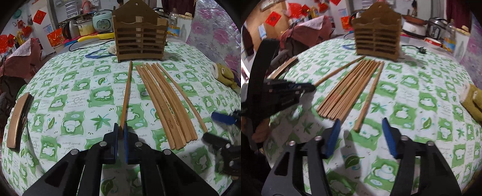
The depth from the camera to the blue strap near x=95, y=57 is 0.270 m.
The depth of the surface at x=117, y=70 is 0.218 m.
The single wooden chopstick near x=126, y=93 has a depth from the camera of 0.165 m.
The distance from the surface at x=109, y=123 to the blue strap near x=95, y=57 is 0.238 m.
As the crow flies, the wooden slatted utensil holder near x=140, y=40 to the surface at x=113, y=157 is 0.257 m.
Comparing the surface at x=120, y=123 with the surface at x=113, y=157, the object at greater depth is the surface at x=120, y=123.
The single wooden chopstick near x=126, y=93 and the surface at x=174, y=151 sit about 0.123 m from each other.
